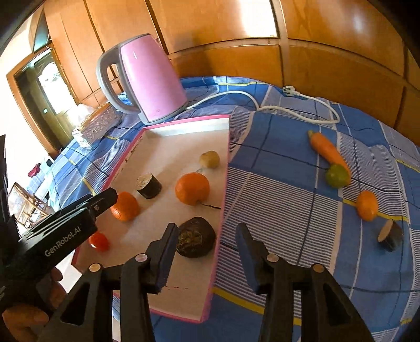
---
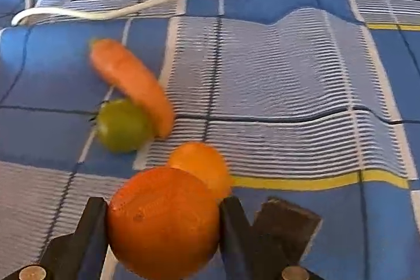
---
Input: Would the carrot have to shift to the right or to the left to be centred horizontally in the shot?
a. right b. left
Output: a. right
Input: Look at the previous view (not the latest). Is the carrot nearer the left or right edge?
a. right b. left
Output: a. right
